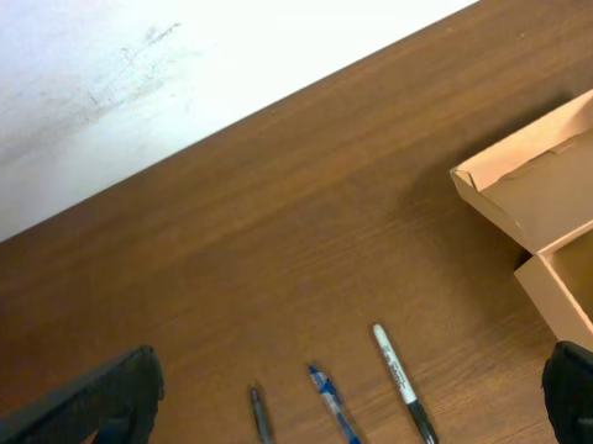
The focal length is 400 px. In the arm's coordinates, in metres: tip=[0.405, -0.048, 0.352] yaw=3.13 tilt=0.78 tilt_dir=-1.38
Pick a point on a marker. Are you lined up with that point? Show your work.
Marker: at (403, 384)
Where the gripper would land if lowered vertically: (419, 353)
Gap right in the picture ~ -0.018 m
Gap up in the picture ~ -0.031 m
Picture right, in the arm's axes = (cos(yaw), sin(yaw)) = (cos(3.13), sin(3.13)) = (-1.000, 0.012)
Picture up, in the arm's axes = (-sin(yaw), cos(yaw)) = (-0.012, -1.000)
Move = gap right * picture right + gap up * picture up = -0.018 * (-1.000, 0.012) + (-0.031) * (-0.012, -1.000) = (0.018, 0.031) m
Target = tip + move = (0.405, -0.048) + (0.018, 0.031) = (0.423, -0.017) m
Length of the move = sqrt(0.018**2 + 0.031**2) = 0.036 m
Lined up (within 0.02 m)? 0.036 >= 0.02, so no
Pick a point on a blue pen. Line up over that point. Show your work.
Blue pen: at (321, 380)
Where the gripper would land if lowered vertically: (419, 353)
Gap right in the picture ~ -0.107 m
Gap up in the picture ~ -0.030 m
Picture right, in the arm's axes = (cos(yaw), sin(yaw)) = (cos(3.13), sin(3.13)) = (-1.000, 0.012)
Picture up, in the arm's axes = (-sin(yaw), cos(yaw)) = (-0.012, -1.000)
Move = gap right * picture right + gap up * picture up = -0.107 * (-1.000, 0.012) + (-0.030) * (-0.012, -1.000) = (0.107, 0.029) m
Target = tip + move = (0.405, -0.048) + (0.107, 0.029) = (0.512, -0.019) m
Length of the move = sqrt(0.107**2 + 0.029**2) = 0.111 m
Lined up to begin with (within 0.02 m)? 0.111 >= 0.02, so no
